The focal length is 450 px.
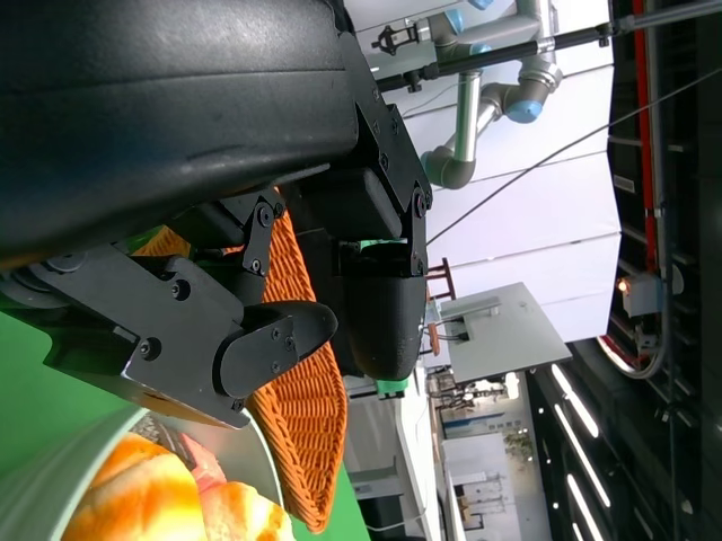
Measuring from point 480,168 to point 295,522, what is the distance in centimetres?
163.3

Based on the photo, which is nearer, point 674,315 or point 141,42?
point 141,42

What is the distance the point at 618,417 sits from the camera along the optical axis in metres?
4.533

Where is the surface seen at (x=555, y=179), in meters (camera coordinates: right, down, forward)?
(0.788, -0.387, 1.853)

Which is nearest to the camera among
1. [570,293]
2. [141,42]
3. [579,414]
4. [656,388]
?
[141,42]

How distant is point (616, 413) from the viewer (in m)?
4.556

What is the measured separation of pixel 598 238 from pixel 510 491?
3.742 metres

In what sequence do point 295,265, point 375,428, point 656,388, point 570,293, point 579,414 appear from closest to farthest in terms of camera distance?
point 295,265
point 375,428
point 570,293
point 656,388
point 579,414

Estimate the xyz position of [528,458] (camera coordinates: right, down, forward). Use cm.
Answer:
(169.7, 198.8, 465.4)

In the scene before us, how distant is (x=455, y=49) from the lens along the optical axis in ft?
4.212

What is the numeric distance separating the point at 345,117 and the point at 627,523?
5.989m

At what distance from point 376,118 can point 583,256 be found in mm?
2156

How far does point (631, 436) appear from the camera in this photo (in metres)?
4.394

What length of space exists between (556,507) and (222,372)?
5776 millimetres

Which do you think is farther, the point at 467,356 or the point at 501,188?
the point at 501,188

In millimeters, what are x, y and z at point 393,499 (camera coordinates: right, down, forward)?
(69, 650, 1245)

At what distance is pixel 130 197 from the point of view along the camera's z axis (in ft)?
0.191

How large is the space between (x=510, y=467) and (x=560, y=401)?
900 millimetres

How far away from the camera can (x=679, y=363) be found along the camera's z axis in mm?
3738

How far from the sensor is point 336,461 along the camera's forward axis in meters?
0.417

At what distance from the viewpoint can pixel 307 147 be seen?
0.083 meters

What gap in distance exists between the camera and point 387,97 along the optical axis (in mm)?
1710

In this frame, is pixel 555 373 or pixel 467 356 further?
pixel 555 373
